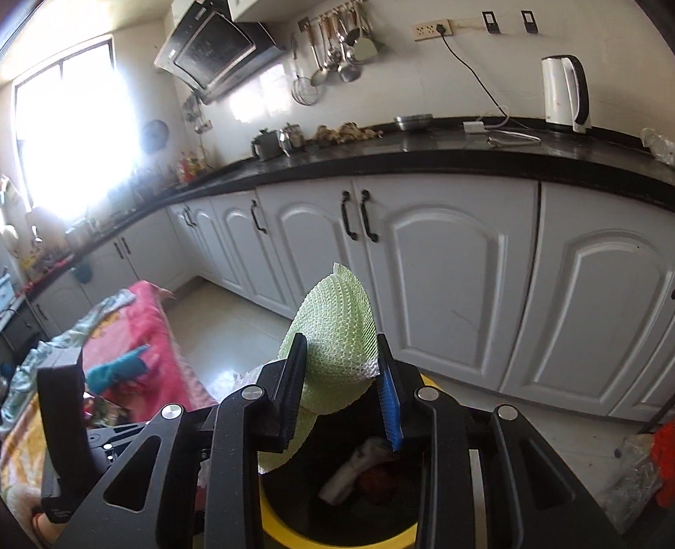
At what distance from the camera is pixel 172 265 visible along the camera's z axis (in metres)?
1.713

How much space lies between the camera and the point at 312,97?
109.8 centimetres

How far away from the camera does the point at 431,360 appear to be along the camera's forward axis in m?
0.743

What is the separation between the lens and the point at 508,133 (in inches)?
20.22

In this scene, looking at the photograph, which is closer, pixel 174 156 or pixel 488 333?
pixel 488 333

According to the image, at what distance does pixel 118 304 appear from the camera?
635 mm

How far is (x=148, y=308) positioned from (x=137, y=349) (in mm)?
255

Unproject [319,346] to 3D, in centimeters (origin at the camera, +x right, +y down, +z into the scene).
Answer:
(-0.8, 3.2, 11.7)

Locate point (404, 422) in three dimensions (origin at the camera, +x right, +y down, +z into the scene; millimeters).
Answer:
(20, 44, 70)

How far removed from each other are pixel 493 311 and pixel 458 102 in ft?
2.455

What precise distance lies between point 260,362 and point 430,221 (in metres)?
0.956

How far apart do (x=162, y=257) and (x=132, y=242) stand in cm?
27.1

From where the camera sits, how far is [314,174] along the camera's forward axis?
61.8cm

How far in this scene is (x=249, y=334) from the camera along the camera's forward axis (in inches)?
51.86

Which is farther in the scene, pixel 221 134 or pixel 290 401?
pixel 221 134

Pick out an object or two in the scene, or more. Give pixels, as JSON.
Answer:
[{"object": "green foam net sleeve", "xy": [337, 333]}, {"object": "yellow bin", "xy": [289, 540]}]

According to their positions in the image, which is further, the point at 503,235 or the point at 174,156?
the point at 174,156

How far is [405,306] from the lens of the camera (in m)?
0.693
